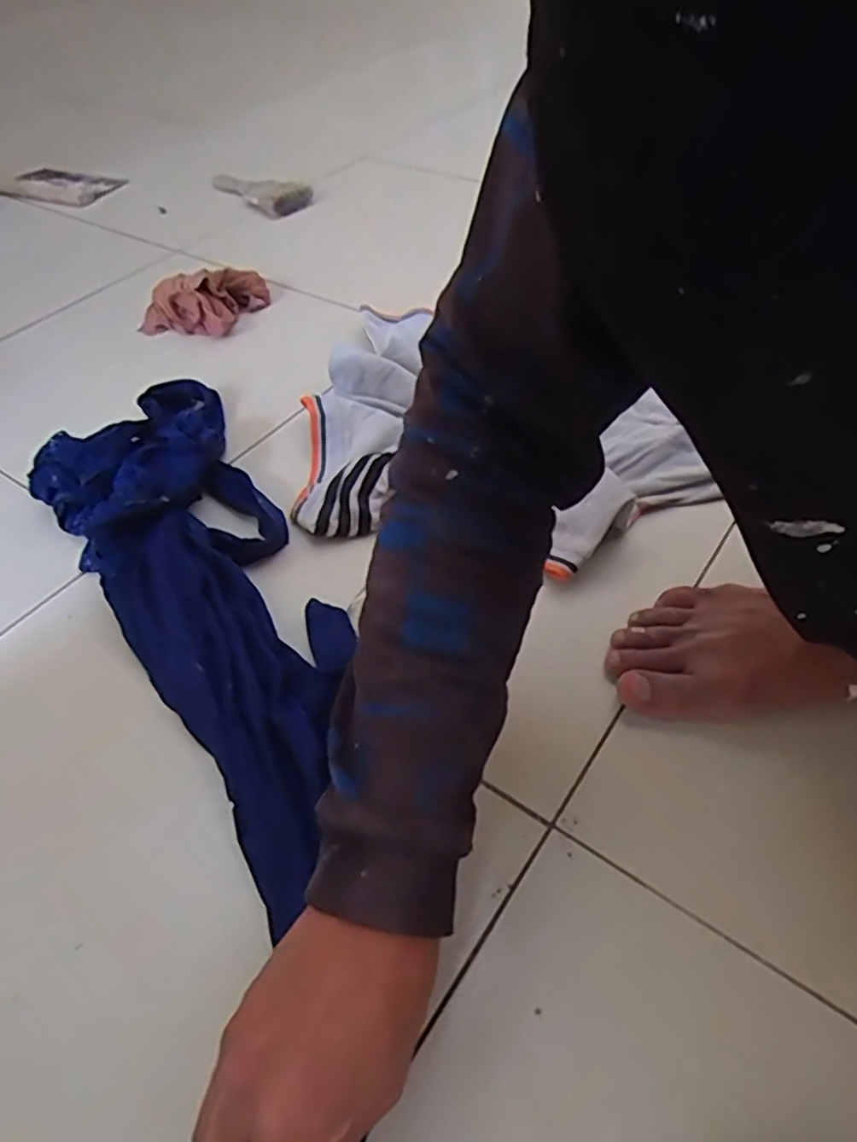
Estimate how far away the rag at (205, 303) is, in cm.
76.2
